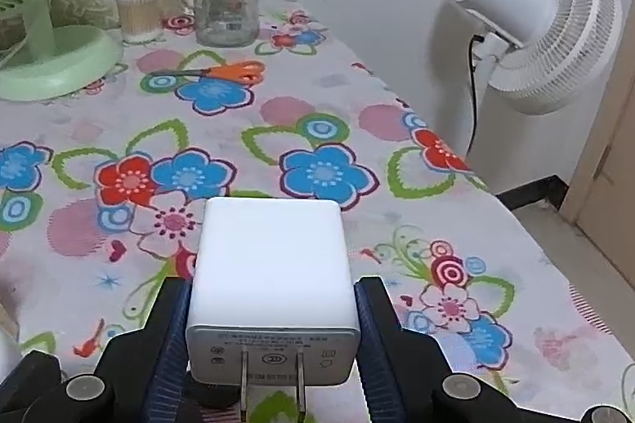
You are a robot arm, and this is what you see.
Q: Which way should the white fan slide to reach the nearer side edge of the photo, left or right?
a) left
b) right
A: b) right
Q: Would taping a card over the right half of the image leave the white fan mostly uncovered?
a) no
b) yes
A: a) no
